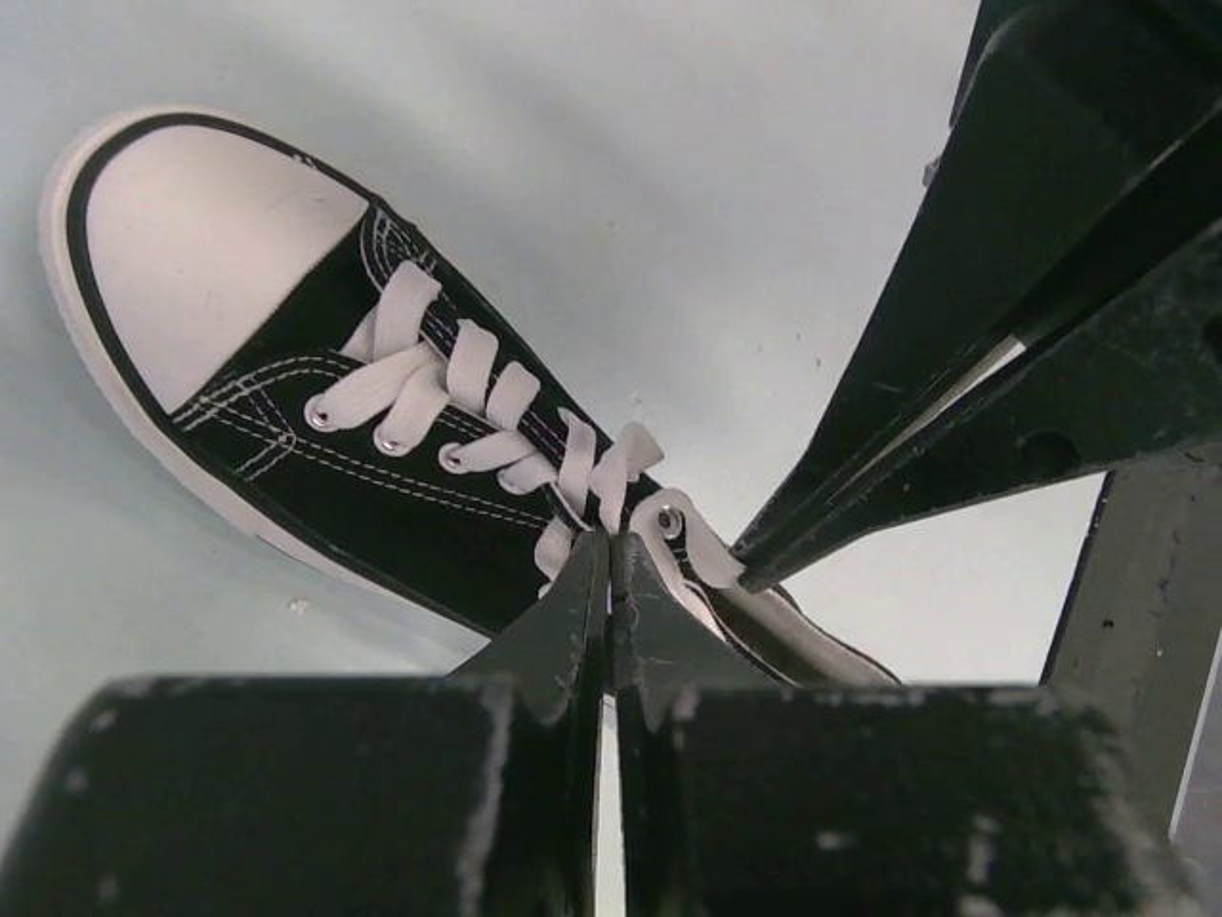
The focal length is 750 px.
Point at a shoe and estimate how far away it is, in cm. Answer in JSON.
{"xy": [270, 325], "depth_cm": 17.0}
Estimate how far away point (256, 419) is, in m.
0.174
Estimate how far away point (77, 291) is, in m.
0.161
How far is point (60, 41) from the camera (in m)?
0.189
